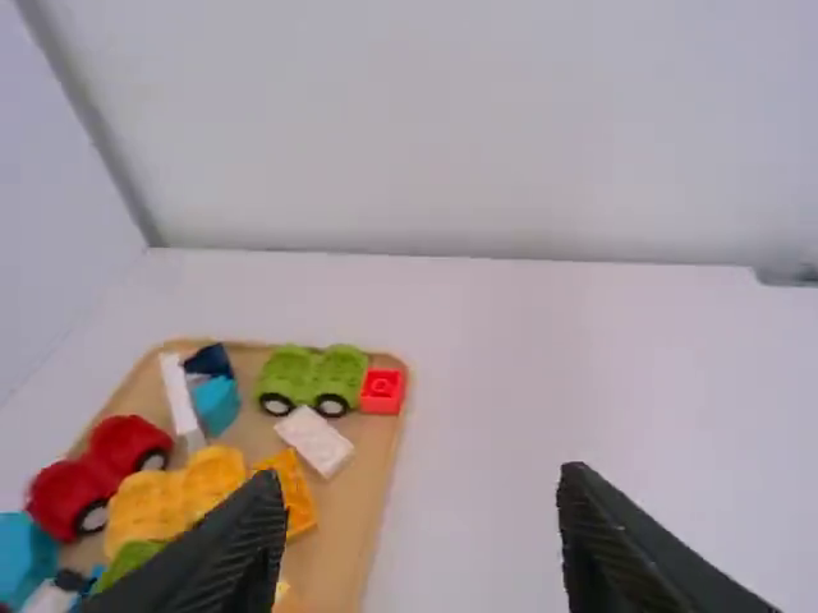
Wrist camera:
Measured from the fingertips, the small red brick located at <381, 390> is 0.328 metres away.
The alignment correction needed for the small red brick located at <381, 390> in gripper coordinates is 0.033 metres to the left and 0.171 metres down.
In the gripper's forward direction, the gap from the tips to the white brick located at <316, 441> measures 0.234 metres.
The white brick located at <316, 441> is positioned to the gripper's left.
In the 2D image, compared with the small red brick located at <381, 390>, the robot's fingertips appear lower.
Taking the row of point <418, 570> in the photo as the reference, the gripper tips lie above it.
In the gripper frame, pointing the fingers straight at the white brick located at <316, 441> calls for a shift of 0.081 metres to the left and 0.189 metres down.
